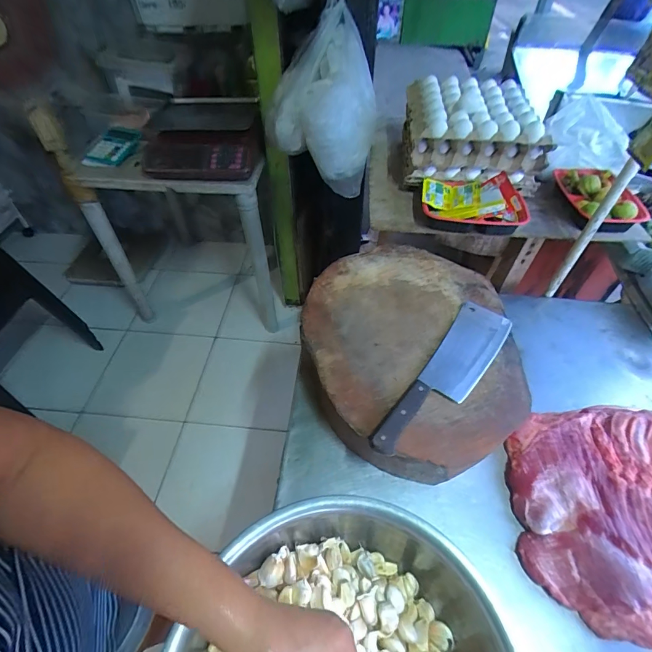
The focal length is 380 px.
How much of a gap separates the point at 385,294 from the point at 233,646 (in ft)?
1.969

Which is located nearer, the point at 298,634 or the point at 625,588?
the point at 298,634

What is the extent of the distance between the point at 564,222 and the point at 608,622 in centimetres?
73.2

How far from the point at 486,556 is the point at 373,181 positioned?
2.583 feet

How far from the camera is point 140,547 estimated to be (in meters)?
0.294

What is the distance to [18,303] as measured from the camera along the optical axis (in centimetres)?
141.7

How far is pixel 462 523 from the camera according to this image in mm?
598

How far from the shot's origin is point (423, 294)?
76.7cm

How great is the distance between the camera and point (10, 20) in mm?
1166

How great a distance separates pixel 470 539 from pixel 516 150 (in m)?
0.767

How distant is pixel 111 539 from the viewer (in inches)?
11.44

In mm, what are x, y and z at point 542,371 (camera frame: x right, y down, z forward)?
(426, 90, 749)

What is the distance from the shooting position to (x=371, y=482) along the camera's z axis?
2.070 ft

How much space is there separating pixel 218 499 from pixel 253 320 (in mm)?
729

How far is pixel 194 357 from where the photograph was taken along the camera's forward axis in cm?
159.6

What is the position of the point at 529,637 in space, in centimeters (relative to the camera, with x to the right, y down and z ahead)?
(27.0, 41.4, 50.5)

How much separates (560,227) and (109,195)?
188.8 centimetres

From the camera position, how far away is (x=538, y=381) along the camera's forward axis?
0.734 m

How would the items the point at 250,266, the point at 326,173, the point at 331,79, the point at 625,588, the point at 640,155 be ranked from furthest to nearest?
the point at 250,266 → the point at 326,173 → the point at 331,79 → the point at 640,155 → the point at 625,588

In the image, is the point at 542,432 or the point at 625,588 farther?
the point at 542,432

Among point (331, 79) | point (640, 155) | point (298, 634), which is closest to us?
point (298, 634)

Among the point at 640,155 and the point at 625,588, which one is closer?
the point at 625,588

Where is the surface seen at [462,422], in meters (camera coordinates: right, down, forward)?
(0.215, 0.152, 0.602)
